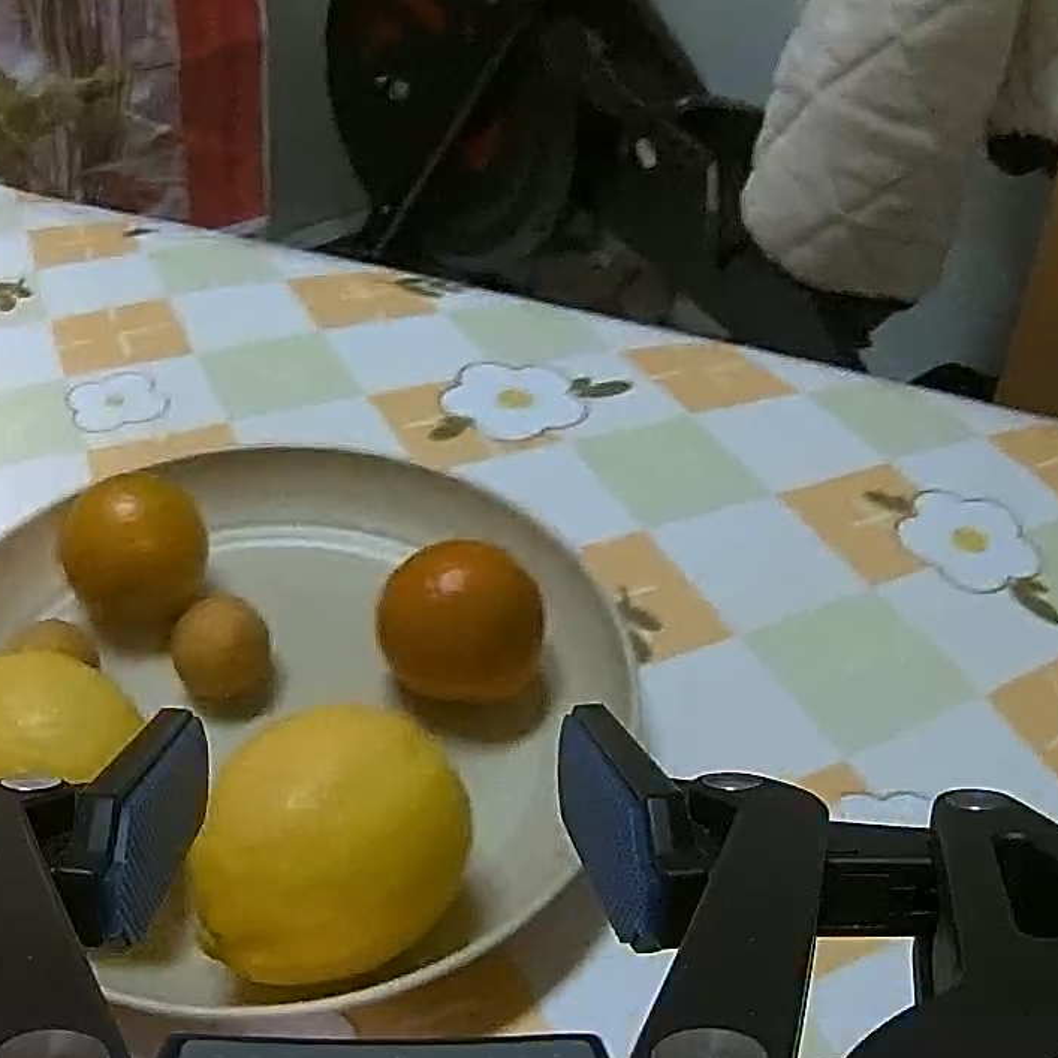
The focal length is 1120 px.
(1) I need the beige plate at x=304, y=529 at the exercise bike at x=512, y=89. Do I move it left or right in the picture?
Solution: right
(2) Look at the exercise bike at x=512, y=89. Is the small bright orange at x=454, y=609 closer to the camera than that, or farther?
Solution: closer
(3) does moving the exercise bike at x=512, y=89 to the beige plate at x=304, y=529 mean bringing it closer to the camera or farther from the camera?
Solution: closer
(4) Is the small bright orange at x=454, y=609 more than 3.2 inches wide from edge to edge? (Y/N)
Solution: N
